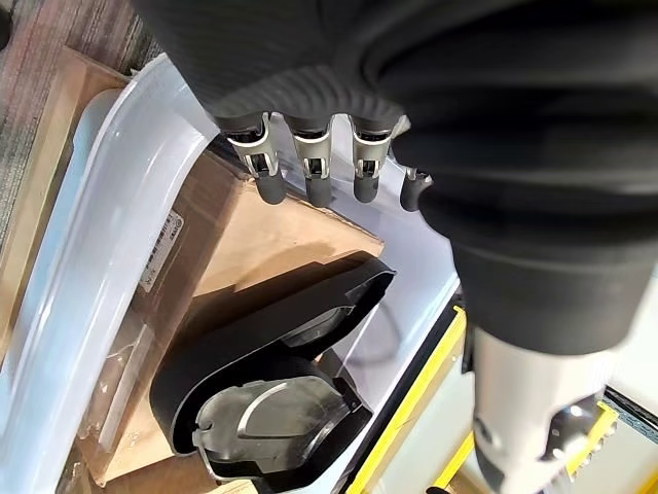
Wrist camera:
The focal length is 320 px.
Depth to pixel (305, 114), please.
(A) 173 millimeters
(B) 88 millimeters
B
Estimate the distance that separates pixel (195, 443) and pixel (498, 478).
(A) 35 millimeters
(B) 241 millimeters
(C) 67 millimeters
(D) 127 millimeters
B
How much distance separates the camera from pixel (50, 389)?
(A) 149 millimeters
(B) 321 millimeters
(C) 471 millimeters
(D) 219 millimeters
A
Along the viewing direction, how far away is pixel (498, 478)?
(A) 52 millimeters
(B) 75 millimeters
B
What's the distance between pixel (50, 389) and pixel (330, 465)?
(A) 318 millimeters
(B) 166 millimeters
A
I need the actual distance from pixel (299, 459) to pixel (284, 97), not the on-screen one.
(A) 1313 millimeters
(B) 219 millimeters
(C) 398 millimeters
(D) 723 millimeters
C
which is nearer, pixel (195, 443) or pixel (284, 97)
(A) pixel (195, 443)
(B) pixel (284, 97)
B
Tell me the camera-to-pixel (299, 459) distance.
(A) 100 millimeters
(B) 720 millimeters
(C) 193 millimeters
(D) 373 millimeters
D
